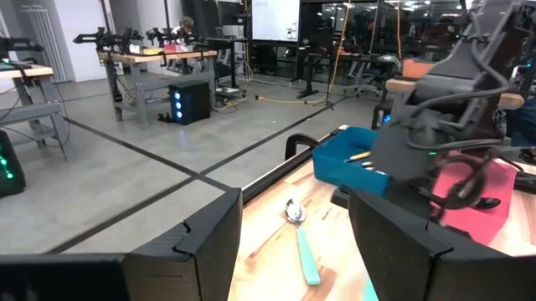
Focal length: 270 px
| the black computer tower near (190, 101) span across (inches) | 18.9 |
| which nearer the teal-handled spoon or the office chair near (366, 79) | teal-handled spoon |
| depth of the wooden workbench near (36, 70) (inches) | 82.2 |
